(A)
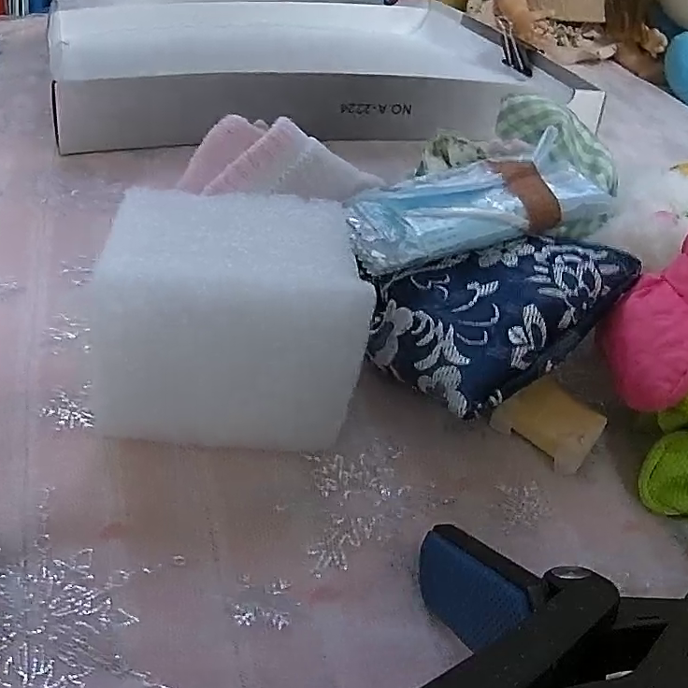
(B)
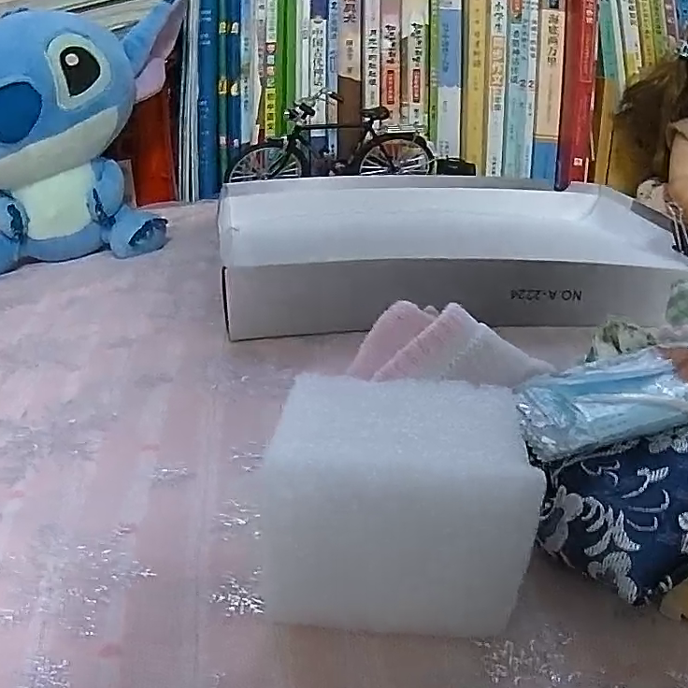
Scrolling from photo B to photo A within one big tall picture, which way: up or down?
down

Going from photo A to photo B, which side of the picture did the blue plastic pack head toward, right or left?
right

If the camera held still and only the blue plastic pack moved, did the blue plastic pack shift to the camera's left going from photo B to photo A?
yes

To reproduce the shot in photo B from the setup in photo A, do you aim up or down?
up

